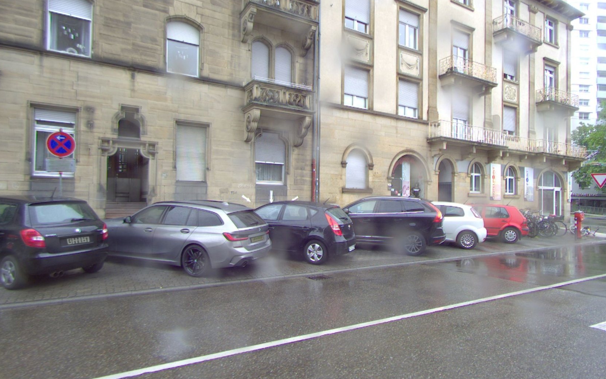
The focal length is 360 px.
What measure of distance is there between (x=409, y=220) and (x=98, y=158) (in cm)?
1013

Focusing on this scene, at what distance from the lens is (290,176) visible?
1548cm

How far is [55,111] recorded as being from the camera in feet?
37.7

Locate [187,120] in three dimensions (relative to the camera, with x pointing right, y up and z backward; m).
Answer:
(-4.29, 2.44, -13.42)

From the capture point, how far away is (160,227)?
7.64 meters

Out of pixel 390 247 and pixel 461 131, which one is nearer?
pixel 390 247

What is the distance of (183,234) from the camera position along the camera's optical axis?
747cm

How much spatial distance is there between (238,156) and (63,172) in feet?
19.2

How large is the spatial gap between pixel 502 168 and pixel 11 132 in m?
25.0

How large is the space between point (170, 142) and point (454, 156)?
15.9 metres

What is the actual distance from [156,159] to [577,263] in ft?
59.3

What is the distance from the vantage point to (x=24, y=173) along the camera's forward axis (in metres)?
10.9

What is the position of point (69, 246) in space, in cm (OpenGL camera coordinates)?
(-419, -98, -653)

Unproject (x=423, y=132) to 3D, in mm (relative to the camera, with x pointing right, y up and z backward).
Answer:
(6560, 3009, -19697)

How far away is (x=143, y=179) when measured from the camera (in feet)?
49.8

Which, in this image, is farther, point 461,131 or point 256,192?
point 461,131

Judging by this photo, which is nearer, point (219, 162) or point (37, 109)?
point (37, 109)

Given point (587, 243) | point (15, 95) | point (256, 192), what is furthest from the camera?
point (587, 243)

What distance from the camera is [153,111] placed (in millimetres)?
12747

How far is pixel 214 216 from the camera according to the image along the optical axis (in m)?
7.38

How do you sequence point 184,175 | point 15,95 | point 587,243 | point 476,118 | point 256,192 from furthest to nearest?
point 476,118
point 587,243
point 256,192
point 184,175
point 15,95

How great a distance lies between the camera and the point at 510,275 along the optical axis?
45.2 ft

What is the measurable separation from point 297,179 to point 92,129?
775 cm
